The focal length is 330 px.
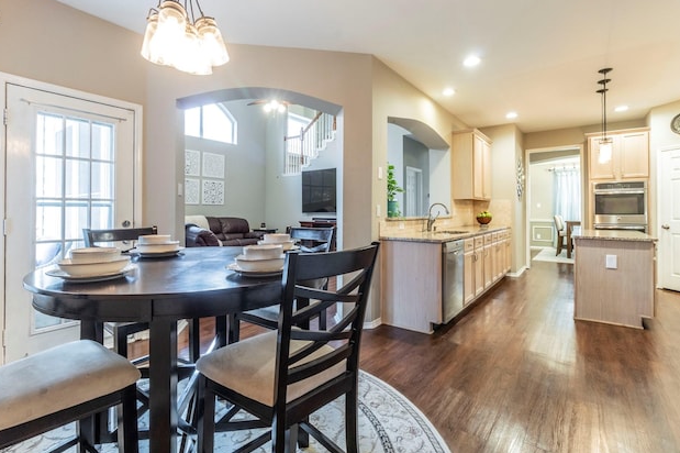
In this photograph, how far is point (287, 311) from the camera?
3.21ft

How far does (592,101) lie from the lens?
182 inches

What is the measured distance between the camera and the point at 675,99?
4.59 metres

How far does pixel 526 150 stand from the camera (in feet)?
21.3

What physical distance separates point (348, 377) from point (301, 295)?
1.73ft

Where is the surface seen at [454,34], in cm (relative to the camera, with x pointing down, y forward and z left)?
(-165, 285, -98)

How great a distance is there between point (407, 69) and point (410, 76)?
19 cm

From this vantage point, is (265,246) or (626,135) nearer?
(265,246)

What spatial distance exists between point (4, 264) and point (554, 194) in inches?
450

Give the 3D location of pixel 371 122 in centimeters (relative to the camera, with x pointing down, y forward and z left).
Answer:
(-100, 317, -30)

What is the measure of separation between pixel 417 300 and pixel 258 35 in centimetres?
277

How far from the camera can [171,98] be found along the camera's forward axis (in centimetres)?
291

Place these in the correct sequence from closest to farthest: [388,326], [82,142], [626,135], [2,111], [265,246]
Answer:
[265,246]
[2,111]
[82,142]
[388,326]
[626,135]

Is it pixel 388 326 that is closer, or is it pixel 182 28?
pixel 182 28

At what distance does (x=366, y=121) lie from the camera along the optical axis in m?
3.16

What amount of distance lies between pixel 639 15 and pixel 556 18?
639mm

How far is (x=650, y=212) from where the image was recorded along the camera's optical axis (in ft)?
16.1

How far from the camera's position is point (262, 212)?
976 centimetres

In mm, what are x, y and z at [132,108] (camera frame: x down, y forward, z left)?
(-999, 2769, 1757)

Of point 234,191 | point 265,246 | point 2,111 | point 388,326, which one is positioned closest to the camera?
point 265,246

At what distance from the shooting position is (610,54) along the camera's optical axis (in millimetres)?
3225

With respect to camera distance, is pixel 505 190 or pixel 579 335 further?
pixel 505 190

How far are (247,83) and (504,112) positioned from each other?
13.2 feet
